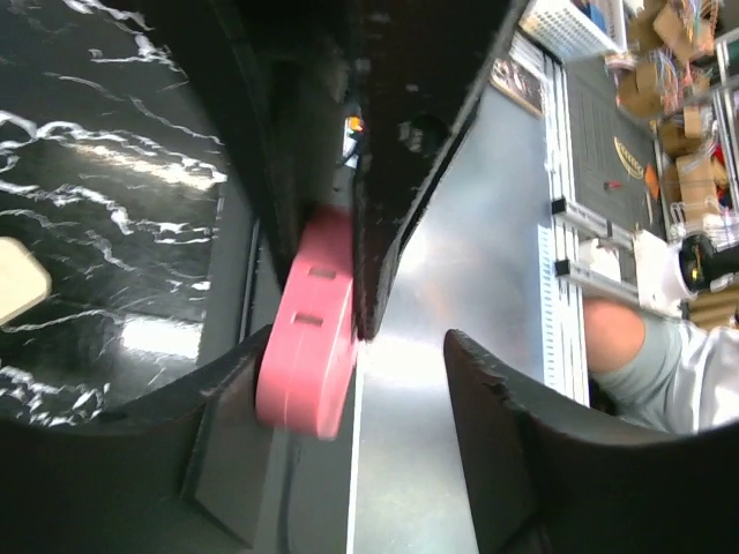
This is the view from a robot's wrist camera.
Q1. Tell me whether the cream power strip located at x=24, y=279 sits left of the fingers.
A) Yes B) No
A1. A

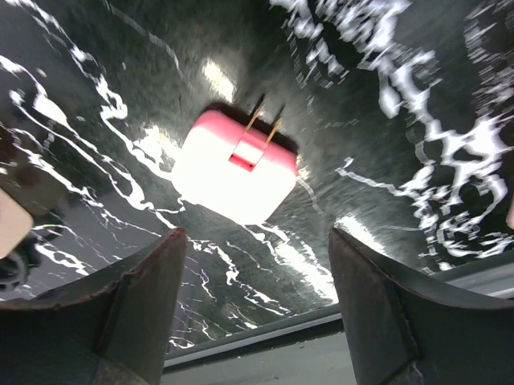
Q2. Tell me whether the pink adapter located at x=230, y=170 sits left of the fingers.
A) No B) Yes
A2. B

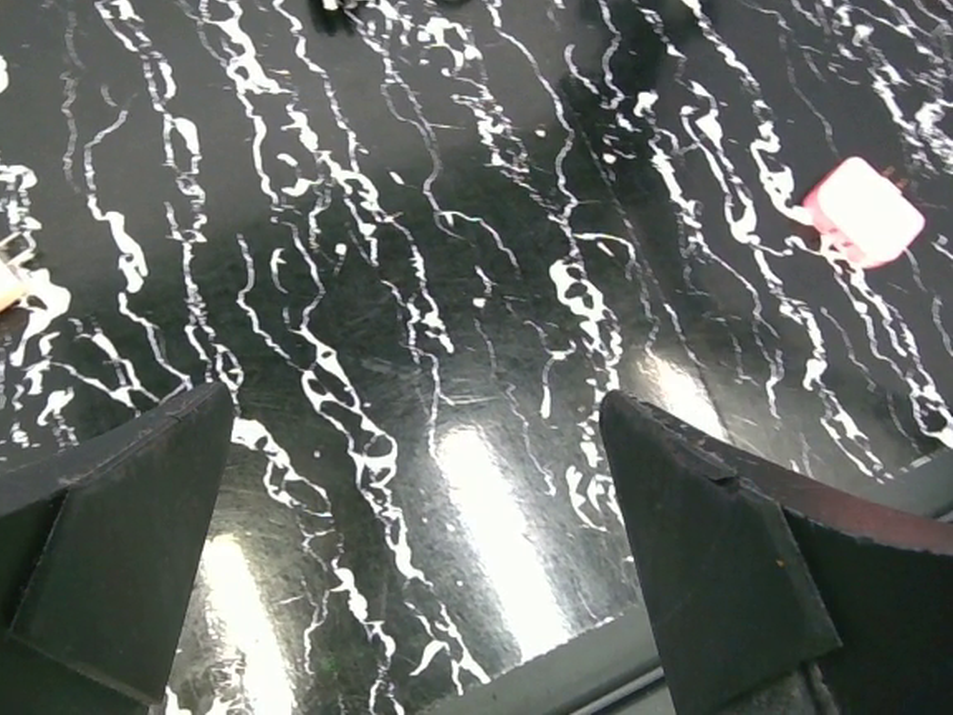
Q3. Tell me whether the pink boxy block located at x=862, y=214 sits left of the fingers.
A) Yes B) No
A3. B

